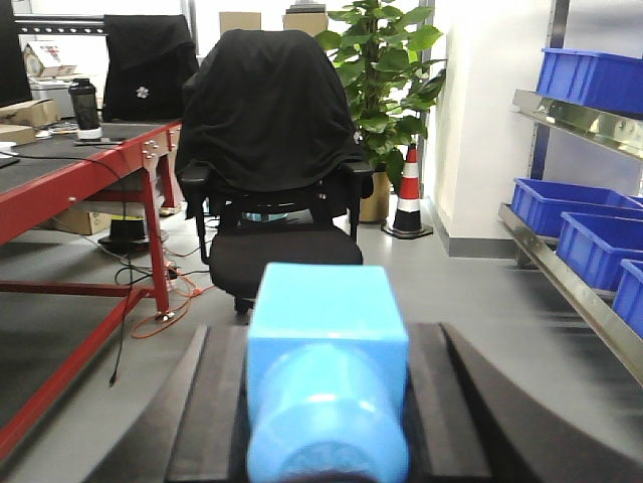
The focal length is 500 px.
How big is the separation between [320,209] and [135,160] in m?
0.69

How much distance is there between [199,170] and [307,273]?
1.64 metres

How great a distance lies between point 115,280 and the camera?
243.9 cm

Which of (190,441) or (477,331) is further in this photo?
(477,331)

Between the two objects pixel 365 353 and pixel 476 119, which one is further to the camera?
pixel 476 119

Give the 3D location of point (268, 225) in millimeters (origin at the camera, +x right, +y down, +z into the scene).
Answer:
(-196, 3, 1856)

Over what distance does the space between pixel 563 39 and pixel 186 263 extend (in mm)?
2038

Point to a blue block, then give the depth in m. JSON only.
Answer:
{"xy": [327, 352], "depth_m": 0.084}

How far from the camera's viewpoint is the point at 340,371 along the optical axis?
0.266ft

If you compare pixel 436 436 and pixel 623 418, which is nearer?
pixel 436 436

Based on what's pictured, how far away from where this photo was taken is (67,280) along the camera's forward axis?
243.9 centimetres

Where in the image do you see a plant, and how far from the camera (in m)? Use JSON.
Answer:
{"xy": [381, 59], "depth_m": 2.633}

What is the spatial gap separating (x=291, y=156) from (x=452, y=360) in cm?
176.9

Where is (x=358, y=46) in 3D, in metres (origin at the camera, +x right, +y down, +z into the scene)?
(0.204, -0.989, 2.784)

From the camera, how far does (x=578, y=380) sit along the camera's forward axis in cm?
171.6

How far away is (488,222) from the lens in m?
2.50

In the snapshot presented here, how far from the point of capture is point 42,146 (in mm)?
1702

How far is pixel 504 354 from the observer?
72.72 inches

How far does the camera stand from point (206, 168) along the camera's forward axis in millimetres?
1712
